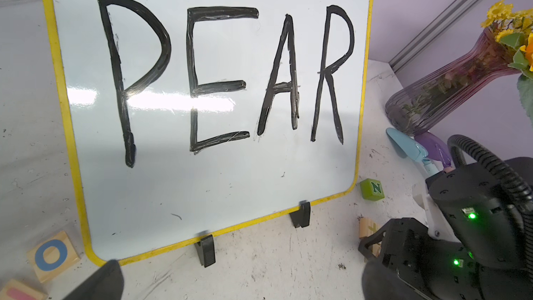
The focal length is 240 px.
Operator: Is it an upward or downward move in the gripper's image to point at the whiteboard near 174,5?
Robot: up
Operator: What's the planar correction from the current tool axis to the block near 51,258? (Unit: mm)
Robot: 174 mm left, 97 mm down
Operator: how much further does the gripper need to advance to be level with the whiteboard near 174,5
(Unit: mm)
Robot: 174 mm
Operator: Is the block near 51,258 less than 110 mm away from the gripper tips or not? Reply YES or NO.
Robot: NO
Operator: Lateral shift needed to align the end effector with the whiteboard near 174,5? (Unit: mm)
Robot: 62 mm left
